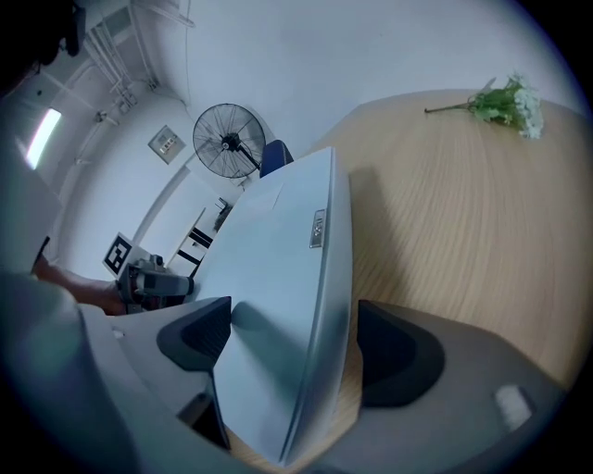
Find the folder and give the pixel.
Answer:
(277, 277)

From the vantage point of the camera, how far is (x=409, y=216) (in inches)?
5.52

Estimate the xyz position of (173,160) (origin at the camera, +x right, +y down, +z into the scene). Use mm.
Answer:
(-2313, -1395, 2025)

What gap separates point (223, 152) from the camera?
55.36 inches

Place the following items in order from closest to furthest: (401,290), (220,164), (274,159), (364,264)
1. (401,290)
2. (364,264)
3. (274,159)
4. (220,164)

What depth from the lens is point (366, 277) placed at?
0.445 ft

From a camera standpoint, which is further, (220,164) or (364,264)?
(220,164)

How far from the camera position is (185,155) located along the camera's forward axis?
2118 millimetres

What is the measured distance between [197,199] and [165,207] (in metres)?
0.723

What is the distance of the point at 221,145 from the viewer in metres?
1.345

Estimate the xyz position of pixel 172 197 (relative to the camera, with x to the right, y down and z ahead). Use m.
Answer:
(-2.473, -0.722, 2.295)

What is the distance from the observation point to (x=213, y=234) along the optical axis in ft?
9.831

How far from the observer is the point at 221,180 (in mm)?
2682

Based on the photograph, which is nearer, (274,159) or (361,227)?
(361,227)

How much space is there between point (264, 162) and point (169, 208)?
273.6cm

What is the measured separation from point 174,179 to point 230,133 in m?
1.934

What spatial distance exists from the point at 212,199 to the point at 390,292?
330.8cm

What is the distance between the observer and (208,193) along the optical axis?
265.6 cm
